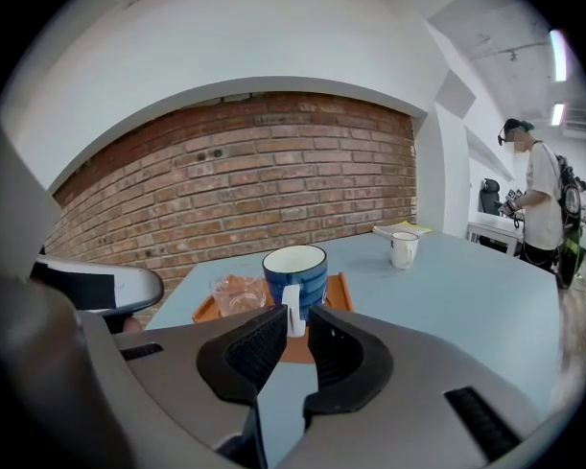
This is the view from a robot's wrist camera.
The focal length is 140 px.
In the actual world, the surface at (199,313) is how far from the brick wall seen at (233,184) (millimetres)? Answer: around 486mm
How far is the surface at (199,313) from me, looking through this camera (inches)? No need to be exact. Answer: around 8in
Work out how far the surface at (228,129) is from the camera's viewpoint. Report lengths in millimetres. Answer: around 486mm
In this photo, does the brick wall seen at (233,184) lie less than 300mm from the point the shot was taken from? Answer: no
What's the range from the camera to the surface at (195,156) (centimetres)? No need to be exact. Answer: around 49cm
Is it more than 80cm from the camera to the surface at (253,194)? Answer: no
